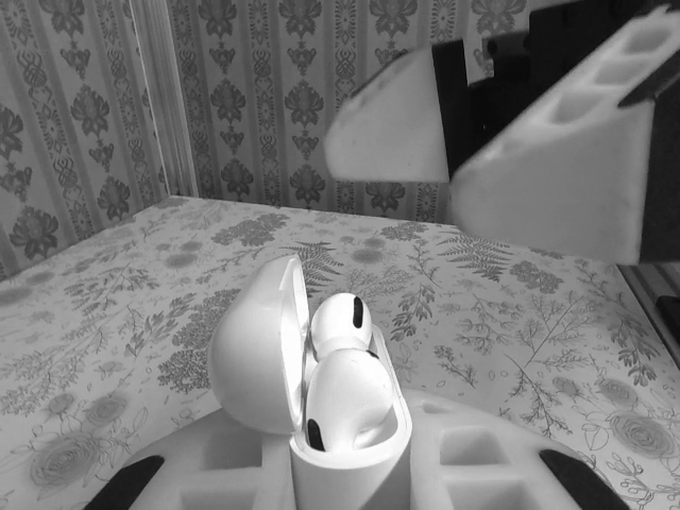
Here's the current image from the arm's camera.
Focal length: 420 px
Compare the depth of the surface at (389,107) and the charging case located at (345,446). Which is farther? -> surface at (389,107)
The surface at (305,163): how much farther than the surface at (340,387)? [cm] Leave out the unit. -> 65.3
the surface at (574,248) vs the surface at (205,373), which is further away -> surface at (205,373)
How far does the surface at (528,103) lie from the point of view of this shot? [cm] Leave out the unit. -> 16.0
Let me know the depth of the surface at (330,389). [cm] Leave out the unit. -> 6.8
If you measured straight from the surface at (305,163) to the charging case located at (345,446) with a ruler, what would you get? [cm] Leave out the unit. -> 68.5
